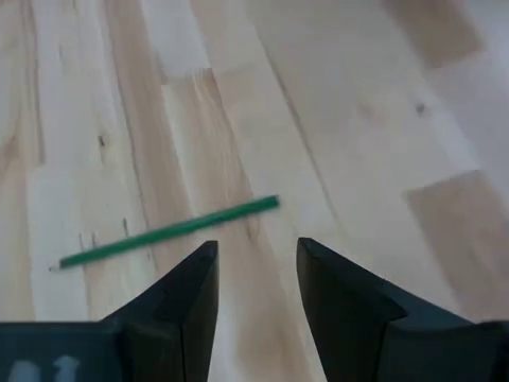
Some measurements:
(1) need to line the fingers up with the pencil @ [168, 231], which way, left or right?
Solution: Left.
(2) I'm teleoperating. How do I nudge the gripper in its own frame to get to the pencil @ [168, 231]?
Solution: Left 5.0 centimetres, down 5.2 centimetres, forward 12.1 centimetres.
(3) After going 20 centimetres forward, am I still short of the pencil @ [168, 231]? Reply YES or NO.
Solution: NO
